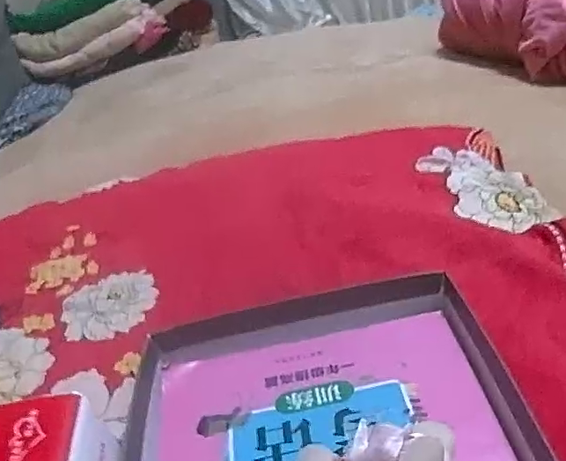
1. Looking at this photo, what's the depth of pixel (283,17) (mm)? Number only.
2602
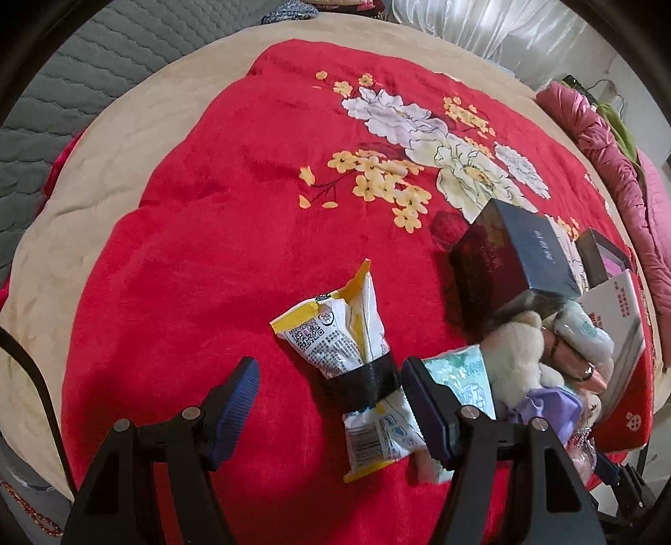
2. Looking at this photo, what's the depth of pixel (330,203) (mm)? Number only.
192
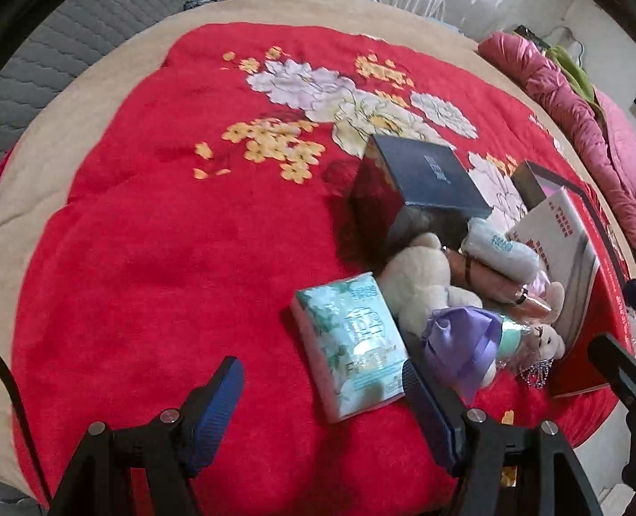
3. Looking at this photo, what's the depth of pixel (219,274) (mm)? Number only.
164
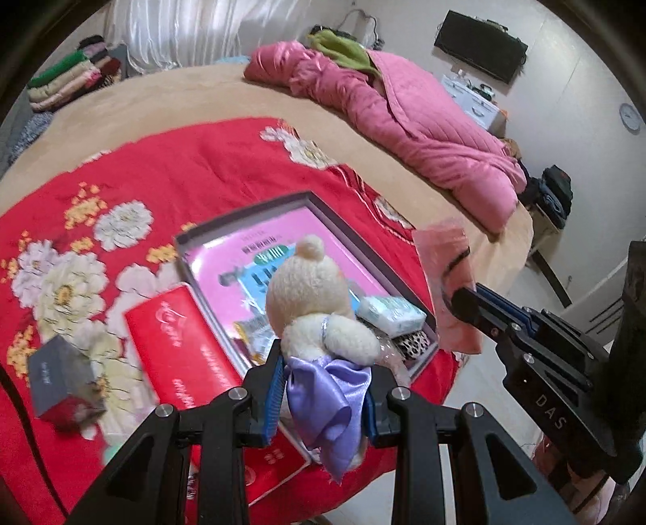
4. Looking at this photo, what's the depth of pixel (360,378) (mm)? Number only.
85
